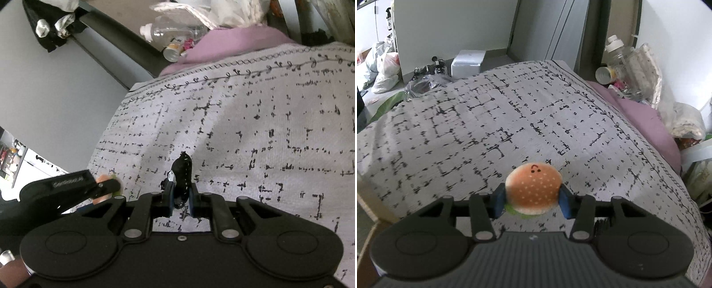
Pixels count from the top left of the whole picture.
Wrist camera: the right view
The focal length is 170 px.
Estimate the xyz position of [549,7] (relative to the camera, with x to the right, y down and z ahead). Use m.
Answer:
(0.104, -0.923, 0.790)

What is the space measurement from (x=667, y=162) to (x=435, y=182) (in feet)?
1.551

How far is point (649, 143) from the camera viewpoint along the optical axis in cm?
30.2

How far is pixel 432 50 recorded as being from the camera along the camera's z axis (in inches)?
33.09

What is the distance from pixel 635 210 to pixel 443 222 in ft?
0.322

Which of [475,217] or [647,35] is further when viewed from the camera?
[647,35]

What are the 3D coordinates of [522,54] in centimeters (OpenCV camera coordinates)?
(-8.8, -76.2, 118.5)

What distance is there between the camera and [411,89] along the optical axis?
2.312 feet

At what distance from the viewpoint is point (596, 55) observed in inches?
17.40

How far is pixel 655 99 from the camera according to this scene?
1.217 ft

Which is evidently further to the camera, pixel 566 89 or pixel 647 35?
pixel 647 35

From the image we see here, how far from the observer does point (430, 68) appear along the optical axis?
33.45 inches

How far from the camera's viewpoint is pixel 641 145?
286mm

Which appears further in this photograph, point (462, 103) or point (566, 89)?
point (566, 89)

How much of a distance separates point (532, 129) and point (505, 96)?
0.080 m

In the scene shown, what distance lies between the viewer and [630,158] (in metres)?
0.261

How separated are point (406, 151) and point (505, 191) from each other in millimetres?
168
